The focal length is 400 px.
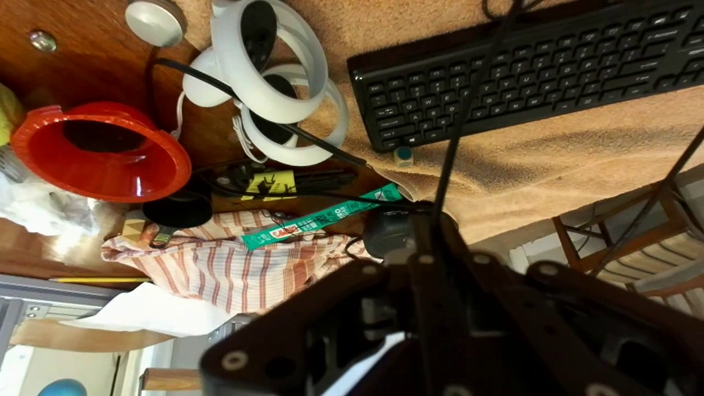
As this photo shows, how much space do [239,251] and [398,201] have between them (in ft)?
0.85

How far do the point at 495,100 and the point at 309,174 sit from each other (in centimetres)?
22.7

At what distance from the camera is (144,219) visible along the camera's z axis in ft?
1.74

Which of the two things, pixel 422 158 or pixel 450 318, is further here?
pixel 422 158

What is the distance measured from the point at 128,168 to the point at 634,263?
6.904 feet

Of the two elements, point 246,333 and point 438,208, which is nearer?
point 246,333

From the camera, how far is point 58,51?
1.109 ft

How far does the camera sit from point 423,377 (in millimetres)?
77

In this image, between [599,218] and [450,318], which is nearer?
[450,318]

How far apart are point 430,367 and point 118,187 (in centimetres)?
45.5

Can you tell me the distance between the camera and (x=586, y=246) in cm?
222.5

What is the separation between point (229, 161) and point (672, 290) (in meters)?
2.40

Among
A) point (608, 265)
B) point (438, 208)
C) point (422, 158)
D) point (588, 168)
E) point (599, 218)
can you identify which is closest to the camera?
point (438, 208)

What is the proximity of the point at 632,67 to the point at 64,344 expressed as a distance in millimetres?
1256

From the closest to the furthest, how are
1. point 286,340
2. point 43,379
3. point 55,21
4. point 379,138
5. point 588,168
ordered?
point 286,340 → point 55,21 → point 379,138 → point 588,168 → point 43,379

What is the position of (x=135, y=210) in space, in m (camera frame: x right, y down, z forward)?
(-0.291, 0.015, 0.535)

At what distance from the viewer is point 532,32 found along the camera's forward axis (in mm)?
341

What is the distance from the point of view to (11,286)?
66.1 cm

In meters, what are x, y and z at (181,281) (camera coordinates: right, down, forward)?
(-0.292, 0.138, 0.681)

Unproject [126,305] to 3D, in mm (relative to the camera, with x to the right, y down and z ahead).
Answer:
(-419, 195, 741)

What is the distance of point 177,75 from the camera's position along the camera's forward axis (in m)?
0.37

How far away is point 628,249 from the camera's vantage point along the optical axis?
1762 mm

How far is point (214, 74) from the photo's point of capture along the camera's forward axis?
32.5cm
